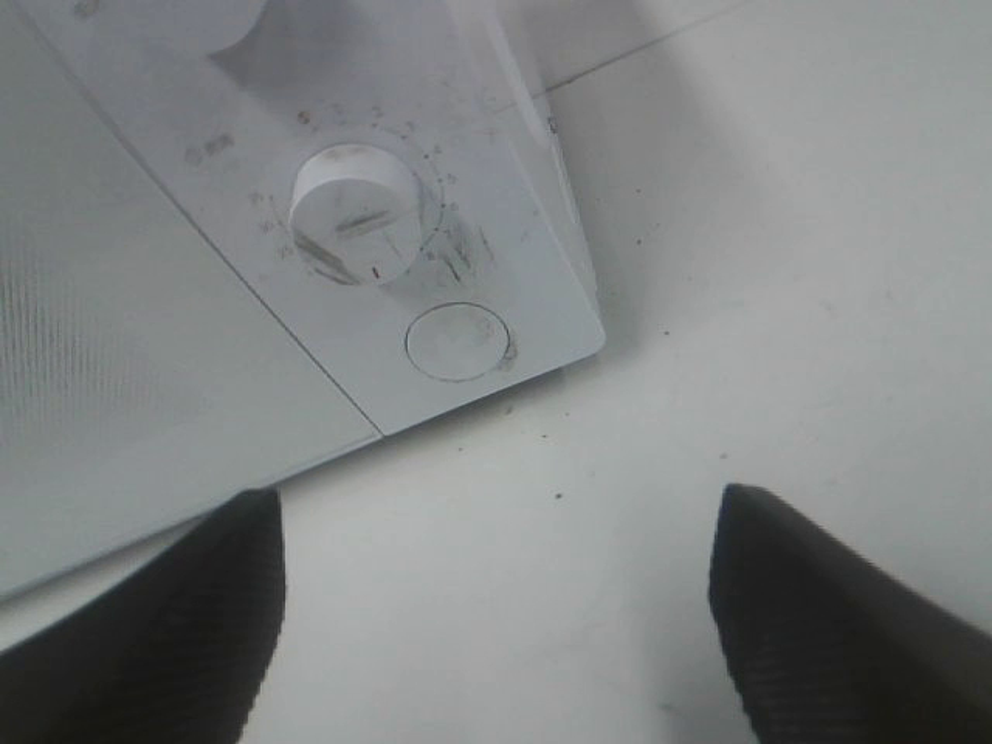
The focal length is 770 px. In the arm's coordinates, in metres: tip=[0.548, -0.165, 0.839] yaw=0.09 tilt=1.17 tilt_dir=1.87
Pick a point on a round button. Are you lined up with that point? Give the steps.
Round button: pixel (453, 343)
Where the gripper would land if it went straight down: (683, 740)
Offset right in the image ≈ -0.048 m
Offset up in the image ≈ 0.122 m
Image right, in the arm's axes = (cos(yaw), sin(yaw)) = (cos(0.09), sin(0.09)) = (0.996, 0.090)
Image up, in the arm's axes = (-sin(yaw), cos(yaw)) = (-0.090, 0.996)
Move = offset right × image right + offset up × image up = -0.048 × (0.996, 0.090) + 0.122 × (-0.090, 0.996) = (-0.059, 0.117) m
Target = tip + move = (0.548, -0.165) + (-0.059, 0.117) = (0.489, -0.048) m
Length of the move = √((-0.059)² + 0.117²) = 0.131 m
Lined up (within 0.02 m)? 0.131 ≥ 0.02, so no
